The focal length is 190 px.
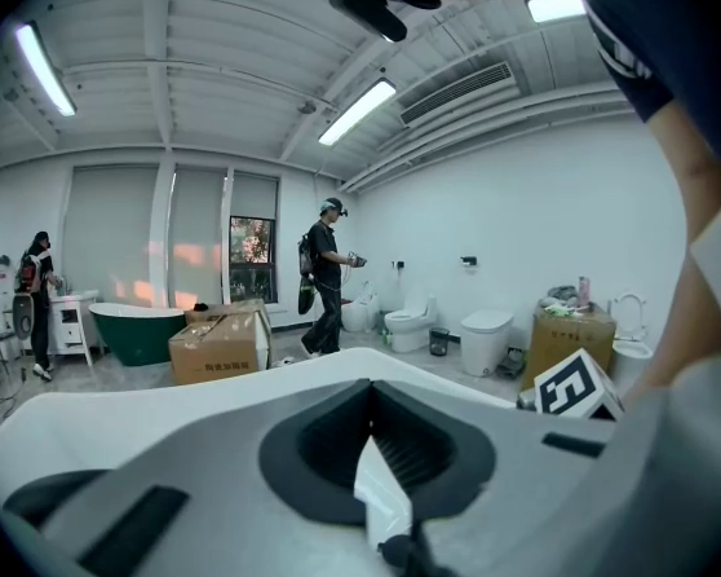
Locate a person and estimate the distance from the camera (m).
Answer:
(330, 269), 1.853 m

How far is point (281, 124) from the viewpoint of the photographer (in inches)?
77.96

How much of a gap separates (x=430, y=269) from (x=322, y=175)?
2605 millimetres

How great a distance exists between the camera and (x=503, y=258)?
180.2 centimetres

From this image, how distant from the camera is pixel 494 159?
1.694m

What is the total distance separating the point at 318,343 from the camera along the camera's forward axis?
1.967 m

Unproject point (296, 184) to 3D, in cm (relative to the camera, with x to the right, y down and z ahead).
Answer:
(-111.5, -177.8, 302.6)

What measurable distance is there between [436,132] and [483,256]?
1.534 metres

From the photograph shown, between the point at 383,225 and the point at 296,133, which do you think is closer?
the point at 296,133

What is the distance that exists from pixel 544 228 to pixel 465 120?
1.369m

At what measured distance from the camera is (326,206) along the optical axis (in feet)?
6.118

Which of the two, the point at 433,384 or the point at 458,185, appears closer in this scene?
the point at 433,384

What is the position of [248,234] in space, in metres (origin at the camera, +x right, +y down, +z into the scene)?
(-1.767, -0.833, 2.793)

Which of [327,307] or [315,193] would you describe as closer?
[327,307]

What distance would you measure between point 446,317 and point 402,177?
7.340 feet

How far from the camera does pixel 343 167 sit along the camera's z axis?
3.174 metres

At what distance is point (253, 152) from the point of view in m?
2.303

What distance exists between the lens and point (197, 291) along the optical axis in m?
2.344
